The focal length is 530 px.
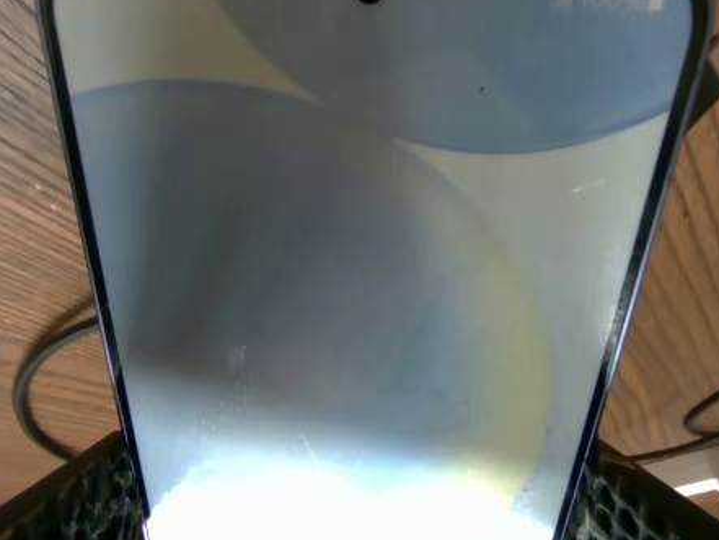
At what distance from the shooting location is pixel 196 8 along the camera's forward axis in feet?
0.199

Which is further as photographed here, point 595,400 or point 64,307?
point 64,307

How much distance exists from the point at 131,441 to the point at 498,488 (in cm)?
6.0

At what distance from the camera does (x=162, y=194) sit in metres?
0.070

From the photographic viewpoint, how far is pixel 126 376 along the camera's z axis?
3.17 inches

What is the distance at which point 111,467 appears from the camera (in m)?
0.081

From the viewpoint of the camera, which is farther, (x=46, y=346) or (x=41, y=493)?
(x=46, y=346)

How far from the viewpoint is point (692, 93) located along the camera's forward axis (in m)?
0.060

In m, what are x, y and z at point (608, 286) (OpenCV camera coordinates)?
(0.033, 0.002, 0.070)

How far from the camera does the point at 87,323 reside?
0.558ft

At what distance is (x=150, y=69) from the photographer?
0.209 feet

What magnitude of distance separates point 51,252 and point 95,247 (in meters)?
0.084

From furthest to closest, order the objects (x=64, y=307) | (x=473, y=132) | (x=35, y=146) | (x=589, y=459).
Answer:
(x=64, y=307) > (x=35, y=146) > (x=589, y=459) > (x=473, y=132)

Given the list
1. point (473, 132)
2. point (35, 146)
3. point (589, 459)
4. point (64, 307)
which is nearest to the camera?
point (473, 132)

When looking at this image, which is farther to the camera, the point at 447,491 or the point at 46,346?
the point at 46,346

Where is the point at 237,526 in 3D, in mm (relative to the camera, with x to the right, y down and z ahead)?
(-21, 45, 92)

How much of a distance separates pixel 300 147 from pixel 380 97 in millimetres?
12

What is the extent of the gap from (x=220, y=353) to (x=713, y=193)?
15.3 cm

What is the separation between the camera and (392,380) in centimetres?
7.9

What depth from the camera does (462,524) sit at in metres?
0.089

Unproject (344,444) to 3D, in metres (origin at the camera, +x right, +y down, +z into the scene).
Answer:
(-0.002, 0.028, 0.084)
